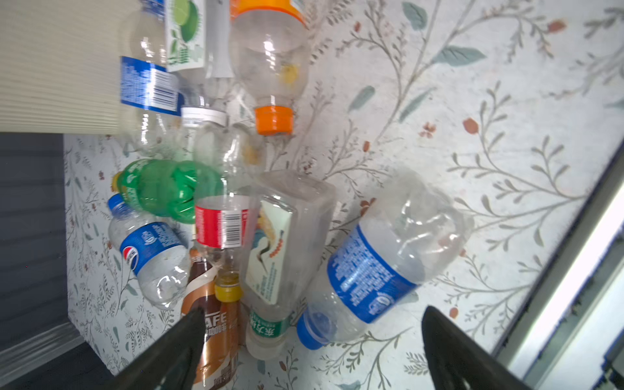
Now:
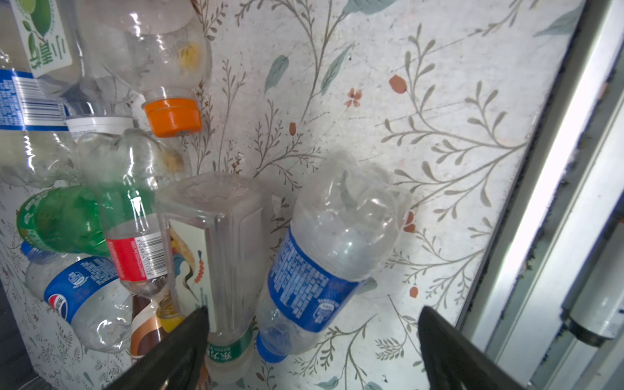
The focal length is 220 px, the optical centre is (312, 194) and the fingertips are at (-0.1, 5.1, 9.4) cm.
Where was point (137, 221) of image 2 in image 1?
[225, 197]
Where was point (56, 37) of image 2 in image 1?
[196, 45]
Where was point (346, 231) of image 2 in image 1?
[414, 238]
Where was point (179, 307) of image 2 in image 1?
[245, 277]
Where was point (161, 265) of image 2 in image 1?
[234, 238]
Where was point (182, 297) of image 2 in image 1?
[252, 268]
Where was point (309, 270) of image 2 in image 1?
[375, 264]
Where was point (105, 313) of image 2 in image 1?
[166, 272]
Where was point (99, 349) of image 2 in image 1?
[154, 302]
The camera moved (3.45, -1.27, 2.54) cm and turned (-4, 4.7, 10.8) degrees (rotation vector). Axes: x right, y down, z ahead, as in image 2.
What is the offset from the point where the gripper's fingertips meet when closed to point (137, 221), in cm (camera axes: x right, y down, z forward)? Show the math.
Match in image 1: (225, 197)
Lens distortion: small
Corrected for the turn = (225, 197) rotated by (4, -4.7, -10.8) degrees = (204, 200)
Shift in x = 204 - 137 = 67 px
Pixels from centre = 204 - 312 = -108 px
Depth = (focal length * move right - pixels from centre * move ahead) / shift = (220 * 3.45 - (-108) * 2.54) / 67 = (759 - (-274.32)) / 67 = 1033.32 / 67 = 15.4 cm
Right of the camera ~ -12.3 cm
Down from the camera ~ 1.7 cm
From the fingertips = (right, down, depth) - fingertips = (-12.3, 1.7, 15.4) - (-0.1, 5.1, 9.4) = (-12.2, -3.4, 6.0) cm
Between the fingers? no
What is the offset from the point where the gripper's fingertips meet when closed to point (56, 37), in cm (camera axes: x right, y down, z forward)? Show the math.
Match in image 1: (196, 45)
Lens distortion: small
Corrected for the turn = (196, 45) rotated by (4, -4.7, -10.8) degrees = (134, 42)
Shift in x = 134 - 56 = 78 px
Pixels from centre = 134 - 312 = -178 px
Depth = (focal length * move right - pixels from centre * move ahead) / shift = (220 * 3.45 - (-178) * 2.54) / 78 = (759 - (-452.12)) / 78 = 1211.12 / 78 = 15.5 cm
Right of the camera ~ -18.1 cm
Down from the camera ~ -10.4 cm
From the fingertips = (right, down, depth) - fingertips = (-18.1, -10.4, 15.5) - (-0.1, 5.1, 9.4) = (-18.0, -15.5, 6.1) cm
Between the fingers? no
